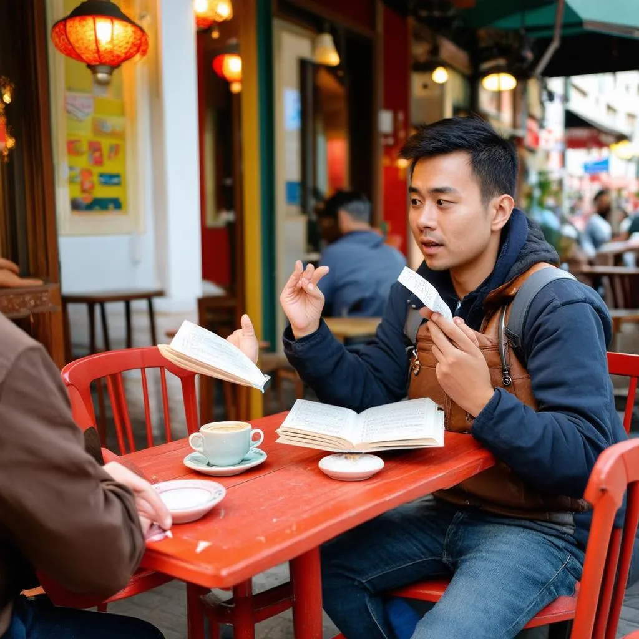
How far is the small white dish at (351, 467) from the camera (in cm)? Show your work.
Edges: (318, 466), (384, 466)
Physical size ≈ 14.9 cm
Size in pixels = 384 − 318 = 66 px
Focal length ≈ 730 px
Depth = focal length × physical size ÷ size in pixels = 730 × 14.9 ÷ 66 = 164.8 cm
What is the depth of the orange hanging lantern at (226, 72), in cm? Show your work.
Edges: (233, 52), (233, 93)
Physical size ≈ 32.8 cm
Size in pixels = 93 − 52 = 41 px
Depth = focal length × physical size ÷ size in pixels = 730 × 32.8 ÷ 41 = 584.0 cm
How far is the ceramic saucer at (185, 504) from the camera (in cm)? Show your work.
Edges: (161, 499), (226, 492)
Physical size ≈ 13.2 cm
Size in pixels = √((226 − 161)² + (499 − 492)²) = 65 px
Depth = focal length × physical size ÷ size in pixels = 730 × 13.2 ÷ 65 = 148.2 cm
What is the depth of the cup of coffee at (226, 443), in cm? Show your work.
Edges: (188, 440), (263, 440)
Physical size ≈ 17.5 cm
Size in pixels = 263 − 188 = 75 px
Depth = focal length × physical size ÷ size in pixels = 730 × 17.5 ÷ 75 = 170.3 cm
